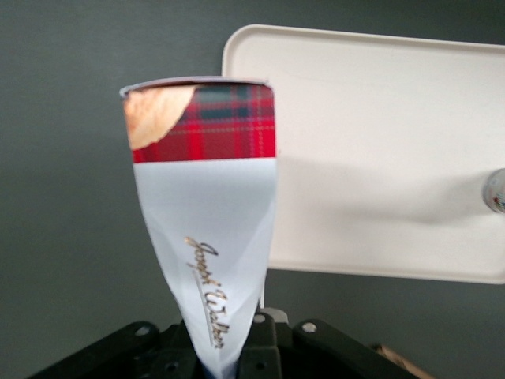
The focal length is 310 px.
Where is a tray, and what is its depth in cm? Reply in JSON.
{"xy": [391, 121], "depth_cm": 34.6}
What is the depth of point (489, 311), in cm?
39.0
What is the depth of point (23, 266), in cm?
37.8
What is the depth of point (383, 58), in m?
0.33
